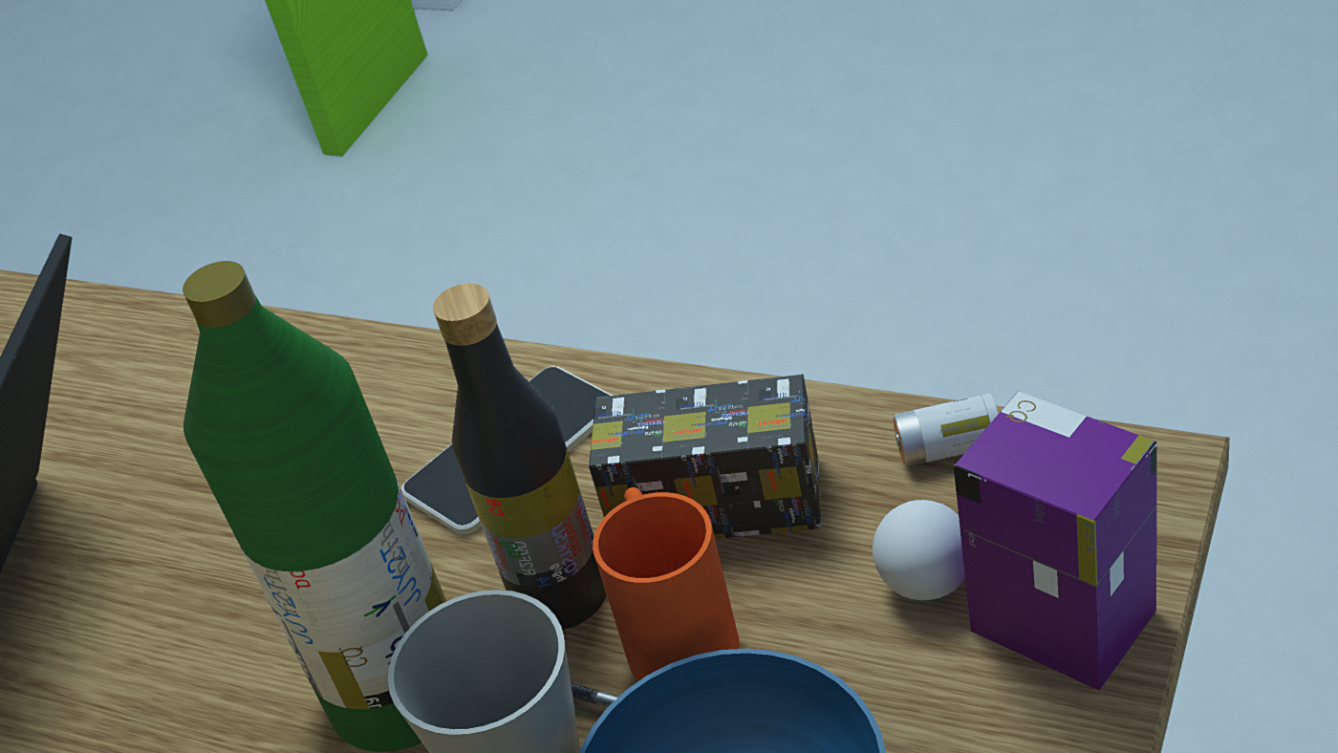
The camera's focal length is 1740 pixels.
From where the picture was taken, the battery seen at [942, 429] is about 42 in away.
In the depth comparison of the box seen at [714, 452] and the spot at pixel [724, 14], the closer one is the box seen at [714, 452].
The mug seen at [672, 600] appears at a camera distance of 36 in.
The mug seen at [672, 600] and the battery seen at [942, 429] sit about 9 in from each other.
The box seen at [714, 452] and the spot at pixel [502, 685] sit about 7 in from each other.
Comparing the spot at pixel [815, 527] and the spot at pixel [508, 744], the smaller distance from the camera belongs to the spot at pixel [508, 744].
